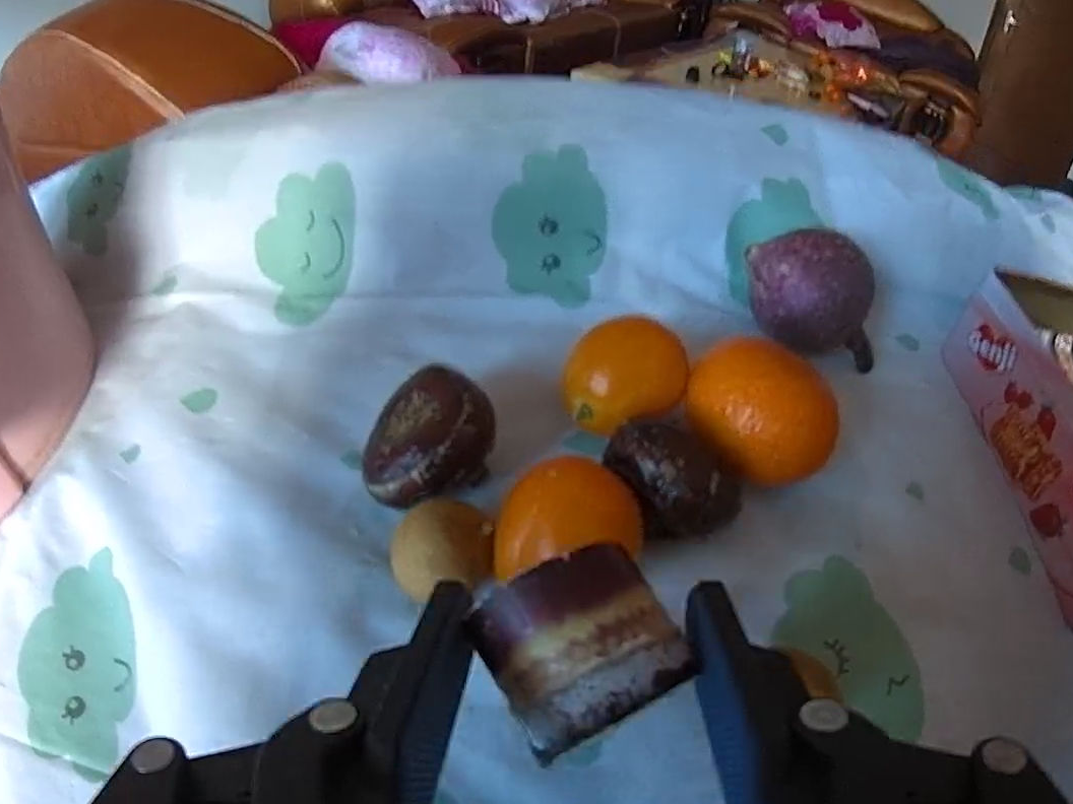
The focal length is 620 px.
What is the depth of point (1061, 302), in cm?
22.8
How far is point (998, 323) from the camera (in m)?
0.203
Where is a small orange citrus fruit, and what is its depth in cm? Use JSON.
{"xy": [757, 401], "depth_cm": 16.3}
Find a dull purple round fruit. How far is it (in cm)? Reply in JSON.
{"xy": [813, 286], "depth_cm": 20.1}
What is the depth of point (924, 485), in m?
0.192
